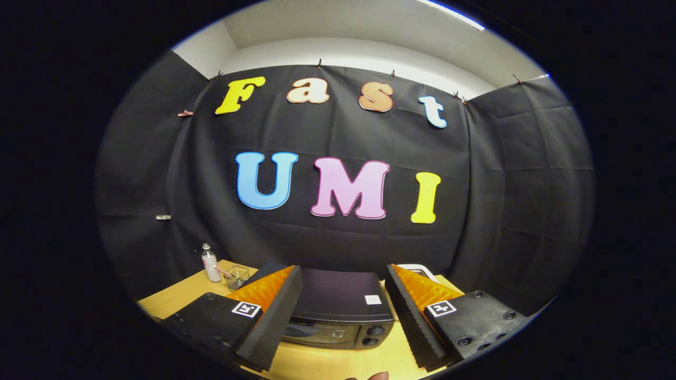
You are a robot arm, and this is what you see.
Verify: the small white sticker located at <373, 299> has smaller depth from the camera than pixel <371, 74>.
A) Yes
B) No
A
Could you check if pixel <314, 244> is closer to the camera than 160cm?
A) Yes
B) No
A
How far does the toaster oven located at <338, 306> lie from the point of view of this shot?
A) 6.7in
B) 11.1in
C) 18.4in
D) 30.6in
B
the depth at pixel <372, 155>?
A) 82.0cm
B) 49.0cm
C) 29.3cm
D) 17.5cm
A
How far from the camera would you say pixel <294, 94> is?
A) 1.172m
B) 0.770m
B
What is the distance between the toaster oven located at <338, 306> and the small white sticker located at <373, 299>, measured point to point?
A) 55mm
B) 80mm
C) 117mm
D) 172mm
B
